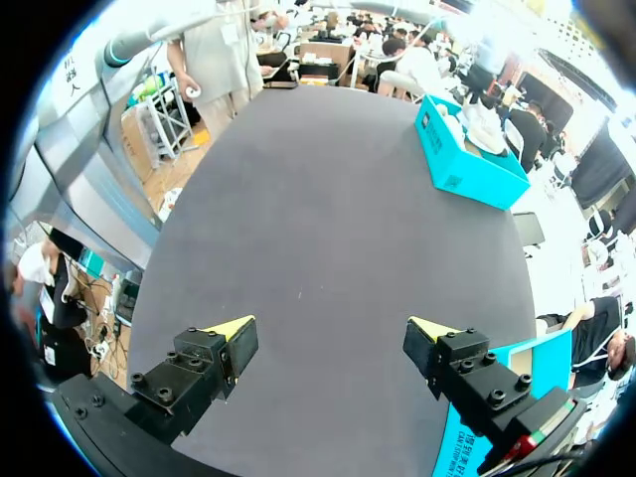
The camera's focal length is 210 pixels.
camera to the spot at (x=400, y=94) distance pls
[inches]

Approximately 78.1 inches.

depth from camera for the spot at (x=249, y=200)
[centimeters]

Roughly 41.8 centimeters.

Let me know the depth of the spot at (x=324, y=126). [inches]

I'd estimate 22.5 inches.

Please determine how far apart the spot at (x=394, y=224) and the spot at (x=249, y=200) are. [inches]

roughly 12.2 inches

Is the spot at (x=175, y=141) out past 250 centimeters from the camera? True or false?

False.

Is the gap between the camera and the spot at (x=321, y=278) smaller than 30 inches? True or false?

True.

